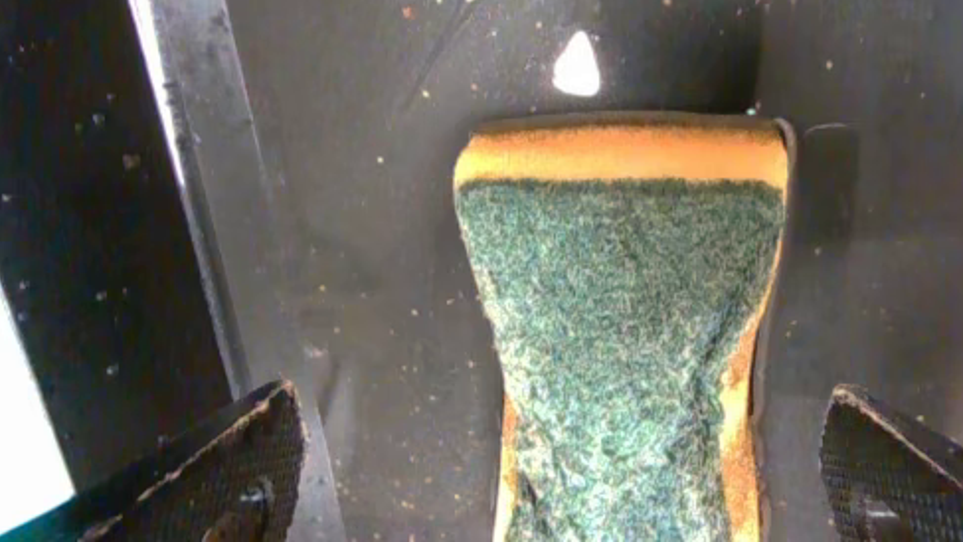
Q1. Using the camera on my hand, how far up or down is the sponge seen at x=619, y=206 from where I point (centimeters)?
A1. Up: 2.7 centimeters.

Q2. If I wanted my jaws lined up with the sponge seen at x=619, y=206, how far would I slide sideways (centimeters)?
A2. Right: 0.9 centimeters.

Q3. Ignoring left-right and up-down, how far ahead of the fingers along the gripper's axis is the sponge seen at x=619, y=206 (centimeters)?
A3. Roughly 1.6 centimeters.

